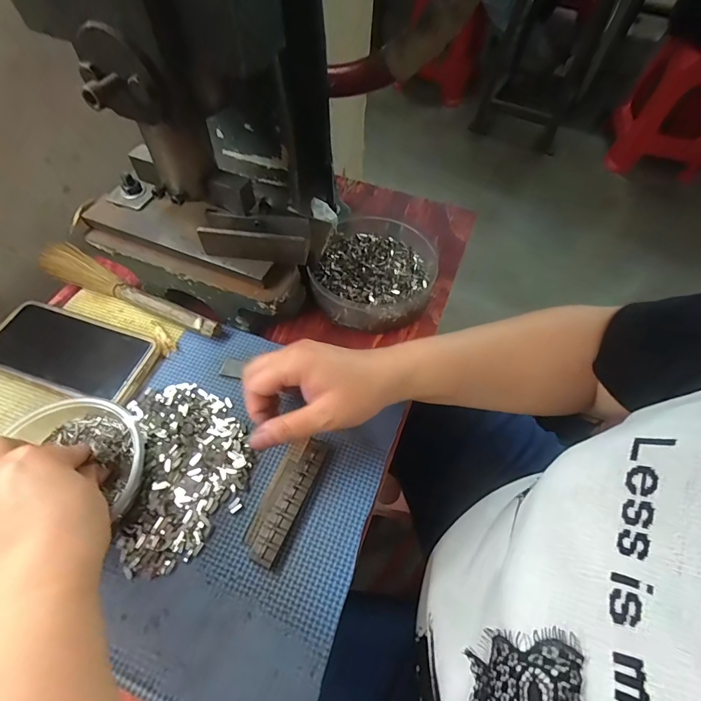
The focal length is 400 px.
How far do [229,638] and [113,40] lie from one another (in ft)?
1.256

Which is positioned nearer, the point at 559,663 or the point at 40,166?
the point at 559,663

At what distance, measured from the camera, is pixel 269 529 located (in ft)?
0.977

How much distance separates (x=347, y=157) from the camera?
37.19 inches

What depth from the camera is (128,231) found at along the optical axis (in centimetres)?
37.0

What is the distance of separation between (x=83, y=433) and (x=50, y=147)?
0.401 m

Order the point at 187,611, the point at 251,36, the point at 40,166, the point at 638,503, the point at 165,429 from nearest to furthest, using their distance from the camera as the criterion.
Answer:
the point at 638,503, the point at 251,36, the point at 187,611, the point at 165,429, the point at 40,166

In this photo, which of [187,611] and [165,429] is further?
[165,429]

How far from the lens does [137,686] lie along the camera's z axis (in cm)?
25.7

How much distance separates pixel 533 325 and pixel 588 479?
0.164 meters

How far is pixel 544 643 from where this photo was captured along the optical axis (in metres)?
0.190

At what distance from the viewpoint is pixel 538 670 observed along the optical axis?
0.182 meters

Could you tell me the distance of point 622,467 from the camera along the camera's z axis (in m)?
0.214

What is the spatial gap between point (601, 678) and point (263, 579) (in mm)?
209

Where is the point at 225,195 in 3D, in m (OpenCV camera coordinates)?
(-0.108, -0.134, 0.343)

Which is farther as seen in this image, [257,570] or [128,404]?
[128,404]

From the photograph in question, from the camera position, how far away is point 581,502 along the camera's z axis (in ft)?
0.719

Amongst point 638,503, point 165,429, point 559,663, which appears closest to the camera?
point 559,663

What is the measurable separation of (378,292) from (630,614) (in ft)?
1.047

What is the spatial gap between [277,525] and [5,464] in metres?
0.172

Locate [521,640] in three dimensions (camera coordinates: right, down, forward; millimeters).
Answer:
(84, 143, 196)

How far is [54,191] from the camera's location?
53.2 centimetres

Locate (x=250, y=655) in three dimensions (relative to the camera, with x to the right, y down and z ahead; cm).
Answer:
(-6.7, 20.4, 26.6)
